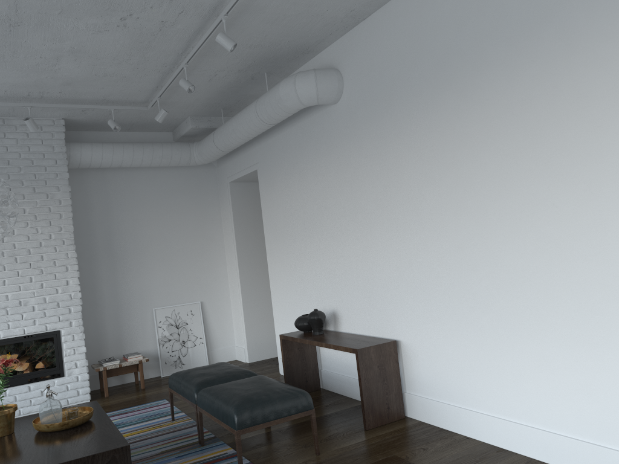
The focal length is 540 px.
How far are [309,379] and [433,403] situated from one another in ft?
5.40

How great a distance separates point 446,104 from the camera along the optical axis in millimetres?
3657

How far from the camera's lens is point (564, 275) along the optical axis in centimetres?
298

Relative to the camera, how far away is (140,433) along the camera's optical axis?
4.60 m

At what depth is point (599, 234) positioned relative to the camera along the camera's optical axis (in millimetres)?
2791

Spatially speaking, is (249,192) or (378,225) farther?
(249,192)

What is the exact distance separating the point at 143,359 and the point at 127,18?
402cm

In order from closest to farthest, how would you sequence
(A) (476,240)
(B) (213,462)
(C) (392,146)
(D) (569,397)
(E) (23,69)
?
(D) (569,397) → (A) (476,240) → (B) (213,462) → (C) (392,146) → (E) (23,69)

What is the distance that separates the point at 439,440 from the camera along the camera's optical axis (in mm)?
3718

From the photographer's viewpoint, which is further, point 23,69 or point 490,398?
point 23,69

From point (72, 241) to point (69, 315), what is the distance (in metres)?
0.83

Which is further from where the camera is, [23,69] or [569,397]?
[23,69]

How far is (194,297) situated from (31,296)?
2075 millimetres

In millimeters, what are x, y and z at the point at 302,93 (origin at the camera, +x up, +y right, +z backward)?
(1205, -61, -4675)

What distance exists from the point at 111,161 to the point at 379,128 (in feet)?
12.0

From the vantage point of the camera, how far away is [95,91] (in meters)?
5.35

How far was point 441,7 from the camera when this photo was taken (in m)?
3.62

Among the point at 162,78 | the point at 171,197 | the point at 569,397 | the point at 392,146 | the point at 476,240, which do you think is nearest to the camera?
the point at 569,397

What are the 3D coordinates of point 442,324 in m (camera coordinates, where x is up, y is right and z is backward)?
(-0.67, 0.96, -3.87)

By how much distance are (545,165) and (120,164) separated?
16.7 feet

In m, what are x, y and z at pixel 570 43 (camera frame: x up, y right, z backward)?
(1.00, 1.39, -2.84)

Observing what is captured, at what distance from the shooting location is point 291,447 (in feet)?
12.8

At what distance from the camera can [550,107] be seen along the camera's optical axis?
298 centimetres
